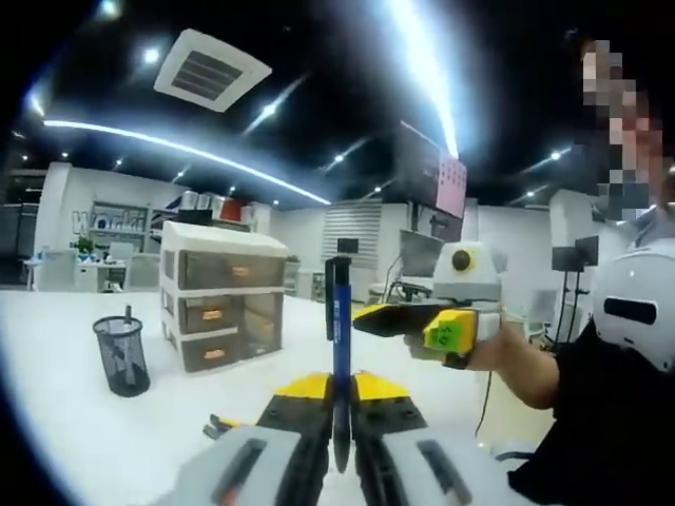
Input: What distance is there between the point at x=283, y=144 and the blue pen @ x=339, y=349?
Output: 381 cm.
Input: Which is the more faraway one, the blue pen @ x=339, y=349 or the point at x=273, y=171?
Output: The point at x=273, y=171.
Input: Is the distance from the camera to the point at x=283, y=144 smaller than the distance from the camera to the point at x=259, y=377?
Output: No.
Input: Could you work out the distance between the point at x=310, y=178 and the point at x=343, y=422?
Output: 491 cm.
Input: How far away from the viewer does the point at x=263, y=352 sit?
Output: 40 cm.
